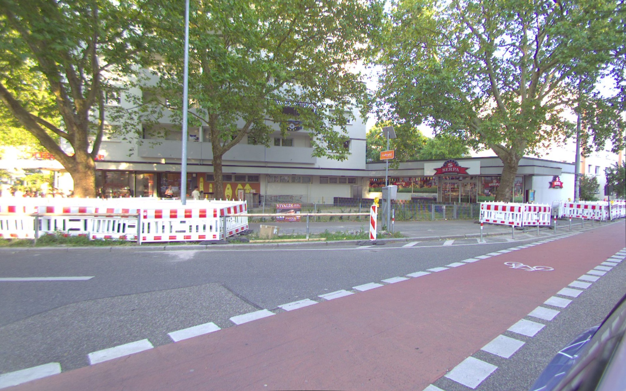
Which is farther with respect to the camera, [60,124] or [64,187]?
[64,187]

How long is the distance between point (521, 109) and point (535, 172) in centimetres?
1096

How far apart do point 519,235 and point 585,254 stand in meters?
4.23

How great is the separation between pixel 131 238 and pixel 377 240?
818 centimetres

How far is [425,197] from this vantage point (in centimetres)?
2800

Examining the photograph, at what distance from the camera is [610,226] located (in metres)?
16.2

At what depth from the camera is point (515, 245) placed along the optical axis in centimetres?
974

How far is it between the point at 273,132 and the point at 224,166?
6.21m

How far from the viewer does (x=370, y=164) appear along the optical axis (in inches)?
1281

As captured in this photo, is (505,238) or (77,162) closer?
(505,238)

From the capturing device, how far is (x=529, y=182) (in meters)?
25.8

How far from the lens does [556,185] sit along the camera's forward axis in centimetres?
2856

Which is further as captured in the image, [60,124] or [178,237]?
[60,124]

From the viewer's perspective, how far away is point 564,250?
28.8ft

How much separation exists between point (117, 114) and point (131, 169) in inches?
179

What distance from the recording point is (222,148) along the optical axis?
889 inches

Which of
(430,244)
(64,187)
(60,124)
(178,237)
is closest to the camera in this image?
(178,237)

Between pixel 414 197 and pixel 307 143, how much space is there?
1122cm

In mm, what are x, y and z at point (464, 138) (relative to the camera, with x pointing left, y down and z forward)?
(-13054, -4287, 27151)

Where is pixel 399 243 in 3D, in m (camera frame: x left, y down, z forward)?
(-2.76, 1.53, 9.86)

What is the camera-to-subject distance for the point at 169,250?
8.31 m

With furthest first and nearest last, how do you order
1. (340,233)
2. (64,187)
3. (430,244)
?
(64,187)
(340,233)
(430,244)

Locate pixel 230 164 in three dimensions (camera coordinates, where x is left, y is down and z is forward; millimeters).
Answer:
(6980, -2336, 28630)
